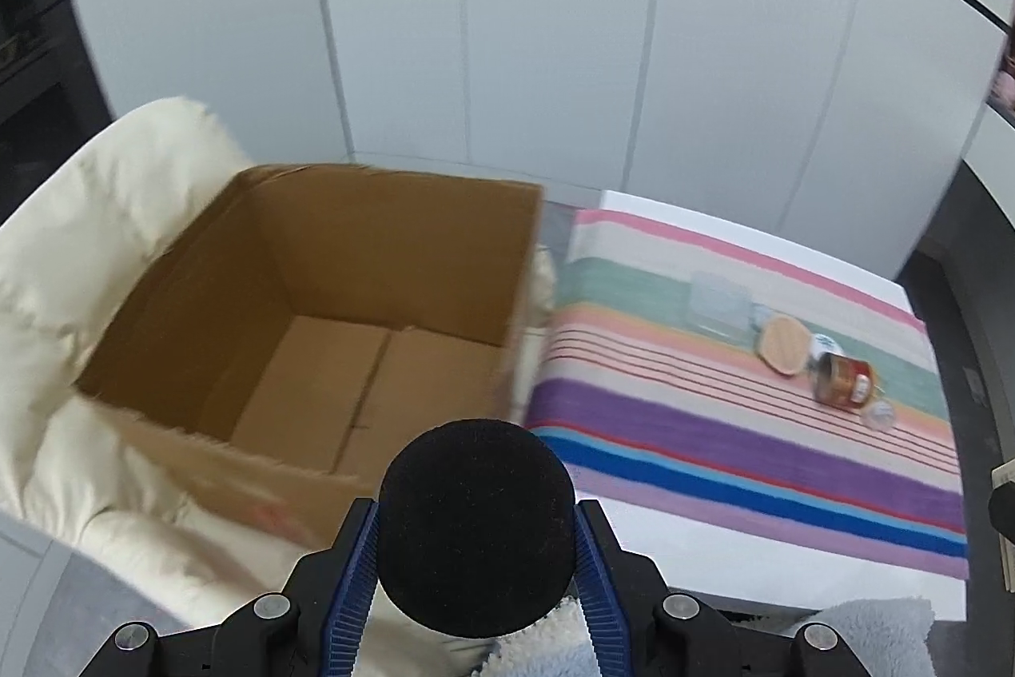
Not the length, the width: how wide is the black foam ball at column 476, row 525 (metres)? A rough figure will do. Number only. 0.05
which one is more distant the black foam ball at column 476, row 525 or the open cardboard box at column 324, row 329 open cardboard box
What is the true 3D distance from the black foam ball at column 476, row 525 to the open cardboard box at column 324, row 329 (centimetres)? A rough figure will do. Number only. 50
